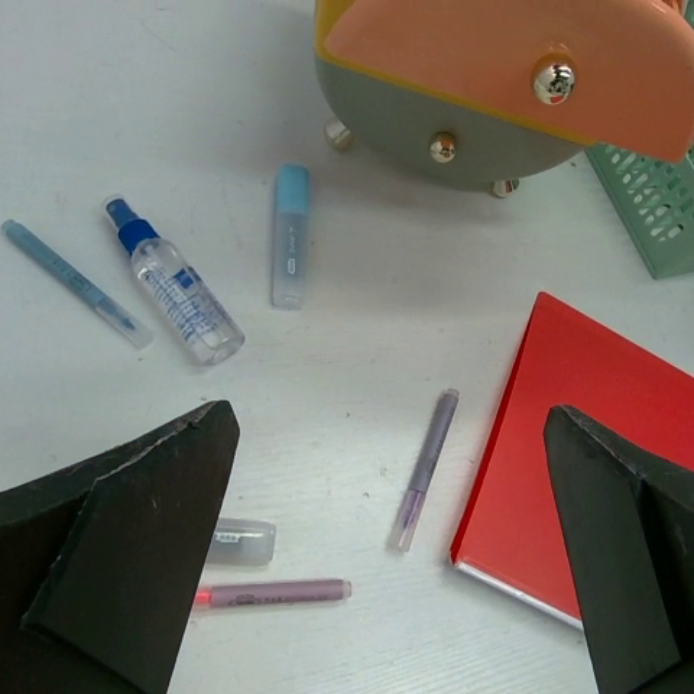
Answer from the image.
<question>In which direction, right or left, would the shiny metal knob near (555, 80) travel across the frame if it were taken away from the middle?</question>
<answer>right</answer>
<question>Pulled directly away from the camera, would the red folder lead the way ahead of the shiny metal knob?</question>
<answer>yes</answer>
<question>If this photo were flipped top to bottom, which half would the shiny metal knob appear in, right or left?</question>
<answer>right</answer>
